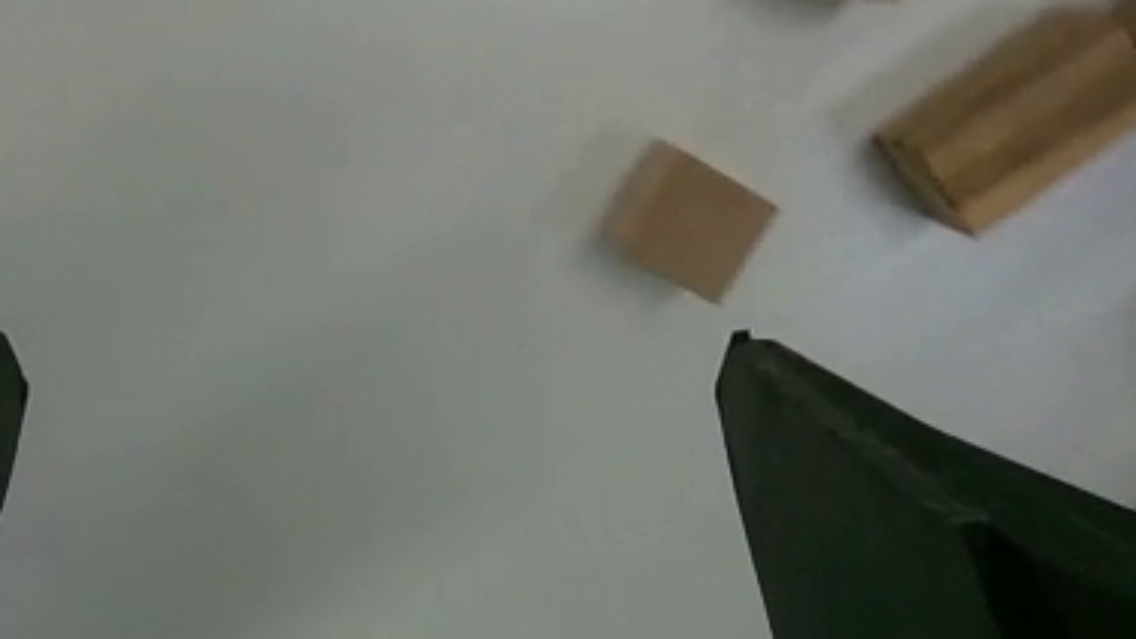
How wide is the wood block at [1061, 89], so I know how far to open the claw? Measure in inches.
1.4 in
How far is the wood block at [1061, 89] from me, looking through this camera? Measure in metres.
0.295 m
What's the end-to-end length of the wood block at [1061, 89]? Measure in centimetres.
6.2 cm
